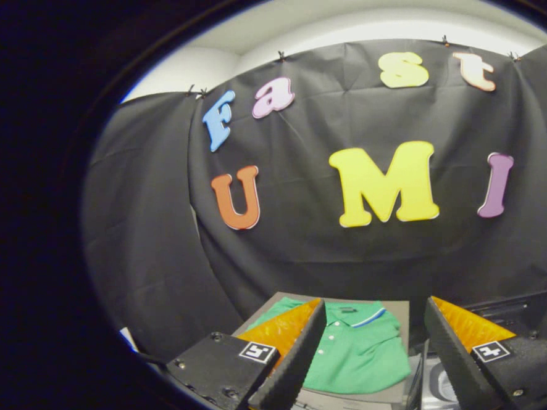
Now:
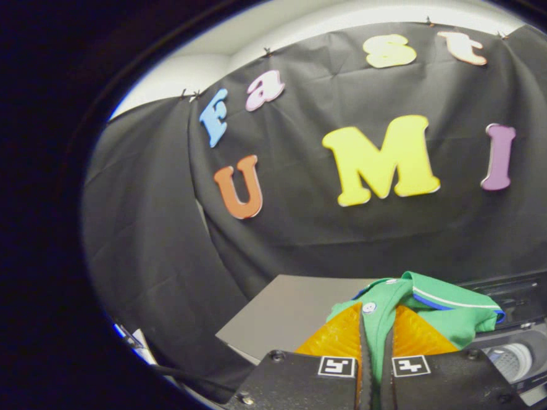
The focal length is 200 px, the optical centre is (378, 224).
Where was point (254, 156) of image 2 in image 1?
[255, 167]
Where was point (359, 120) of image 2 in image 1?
[366, 141]
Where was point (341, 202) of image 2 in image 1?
[342, 223]
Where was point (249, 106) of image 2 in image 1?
[256, 113]
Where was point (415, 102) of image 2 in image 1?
[423, 126]
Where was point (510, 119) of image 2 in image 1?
[511, 147]
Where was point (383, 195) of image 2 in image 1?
[384, 218]
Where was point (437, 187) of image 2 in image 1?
[436, 214]
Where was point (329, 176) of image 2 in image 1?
[332, 195]
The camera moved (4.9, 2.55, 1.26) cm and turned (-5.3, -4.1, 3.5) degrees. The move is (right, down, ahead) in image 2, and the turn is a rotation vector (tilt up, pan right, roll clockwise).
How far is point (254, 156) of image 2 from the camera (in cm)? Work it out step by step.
In image 1: (255, 167)
Lens distortion: too large to triangulate
Estimated depth ≈ 66.0 cm
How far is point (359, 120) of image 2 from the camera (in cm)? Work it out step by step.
In image 1: (366, 141)
Lens distortion: too large to triangulate
Estimated depth ≈ 57.4 cm
